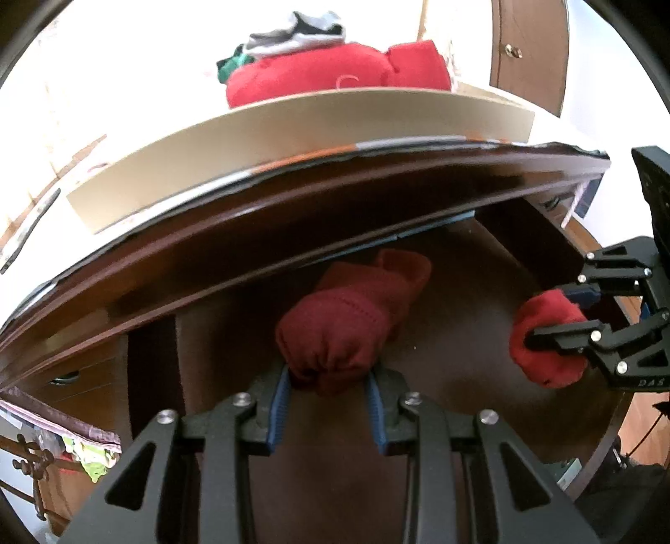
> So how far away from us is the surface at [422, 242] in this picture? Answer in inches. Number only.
11.6
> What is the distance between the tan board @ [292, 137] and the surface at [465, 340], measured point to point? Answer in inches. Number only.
8.7
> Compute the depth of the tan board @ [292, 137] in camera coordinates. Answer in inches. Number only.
4.3
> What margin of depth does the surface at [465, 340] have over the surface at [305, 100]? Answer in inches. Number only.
4.6
